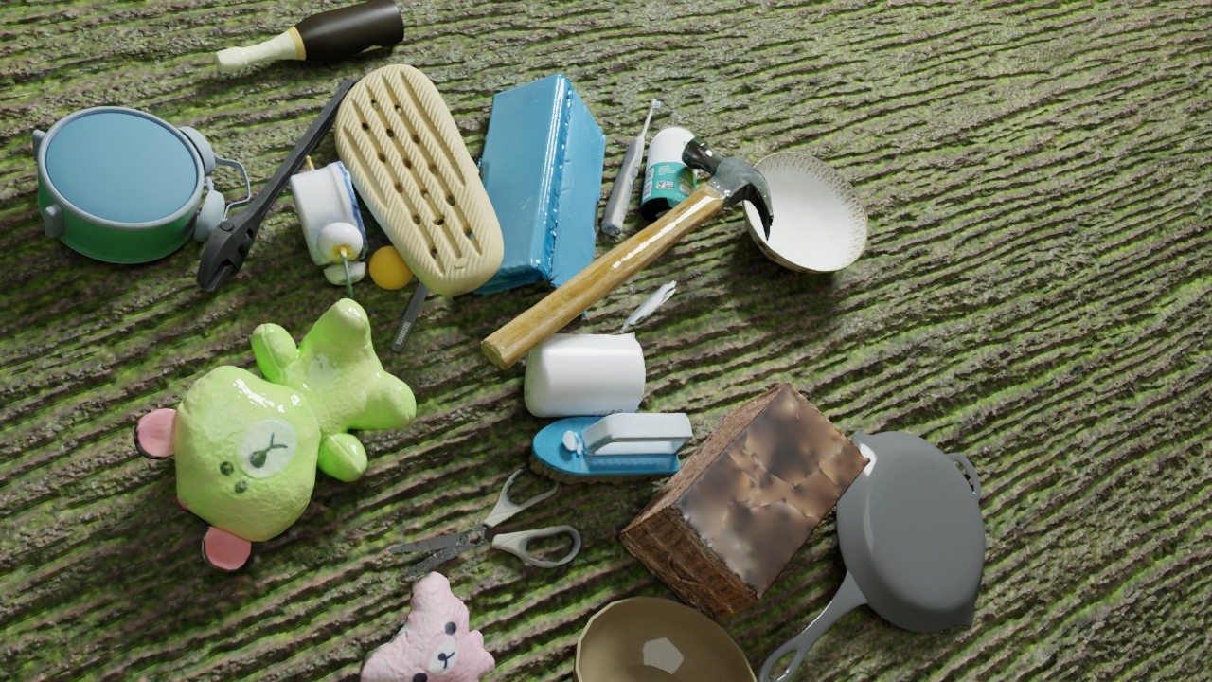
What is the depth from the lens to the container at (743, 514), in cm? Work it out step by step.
Edge pixels: (824, 417), (670, 588)
True size parallel to the image plane: about 20.5 cm
Apparent size = sqrt((824 - 670)^2 + (588 - 417)^2) = 230 px
Focal length: about 870 px
Distance from the camera = focal length * true size / apparent size = 870 * 20.5 / 230 = 77.5 cm
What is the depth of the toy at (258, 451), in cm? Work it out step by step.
Edge pixels: (176, 499), (374, 349)
True size parallel to the image plane: about 19.8 cm
Apparent size = sqrt((374 - 176)^2 + (499 - 349)^2) = 248 px
Distance from the camera = focal length * true size / apparent size = 870 * 19.8 / 248 = 69.5 cm
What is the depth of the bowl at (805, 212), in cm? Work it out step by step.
Edge pixels: (744, 213), (867, 214)
True size parallel to the image plane: about 13.3 cm
Apparent size = sqrt((867 - 744)^2 + (214 - 213)^2) = 123 px
Distance from the camera = focal length * true size / apparent size = 870 * 13.3 / 123 = 94.1 cm
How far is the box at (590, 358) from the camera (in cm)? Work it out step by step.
Edge pixels: (526, 359), (675, 291)
True size parallel to the image plane: about 15.1 cm
Apparent size = sqrt((675 - 526)^2 + (359 - 291)^2) = 164 px
Distance from the camera = focal length * true size / apparent size = 870 * 15.1 / 164 = 80.1 cm
